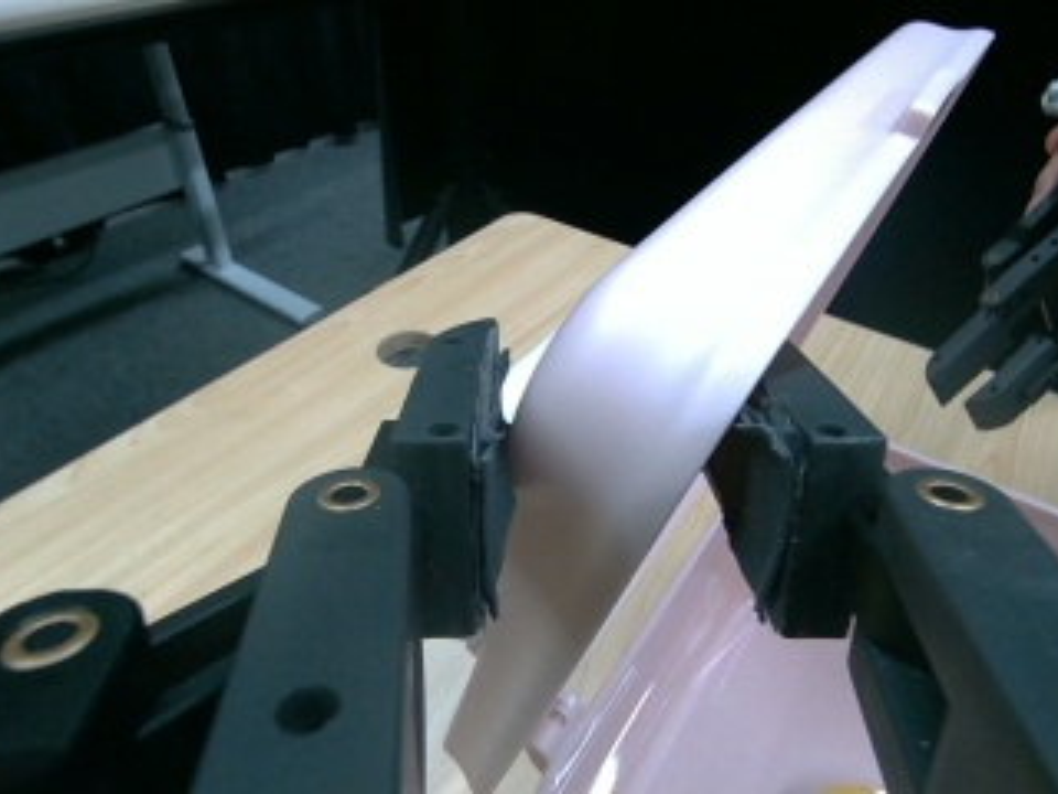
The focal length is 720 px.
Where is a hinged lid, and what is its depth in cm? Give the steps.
Pixel: (745, 282)
Edges: (579, 306), (734, 412)
Size in pixels = √((734 − 579)² + (412 − 306)²) = 188 px
Actual size ≈ 2.4 cm
Depth = focal length × actual size / size in pixels = 720 × 2.4 / 188 = 9.2 cm
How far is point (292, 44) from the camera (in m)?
2.200
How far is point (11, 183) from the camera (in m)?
1.451
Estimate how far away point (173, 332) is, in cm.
165.7
